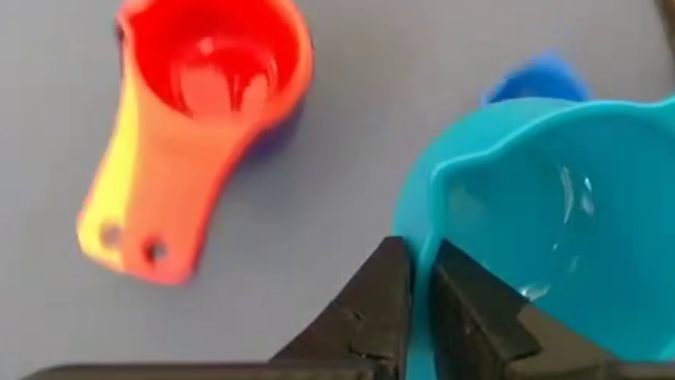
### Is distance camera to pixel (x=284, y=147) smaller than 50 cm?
yes

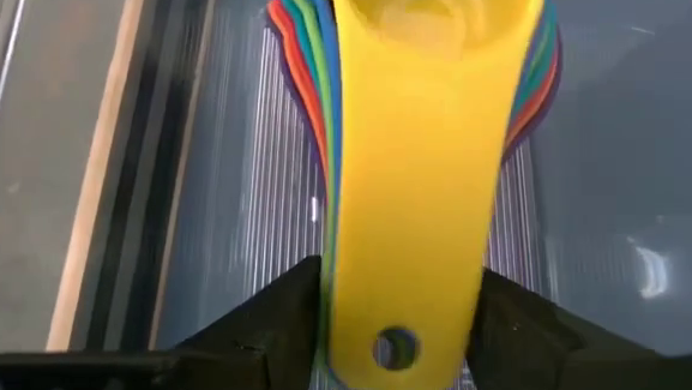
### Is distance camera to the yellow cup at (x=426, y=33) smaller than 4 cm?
no

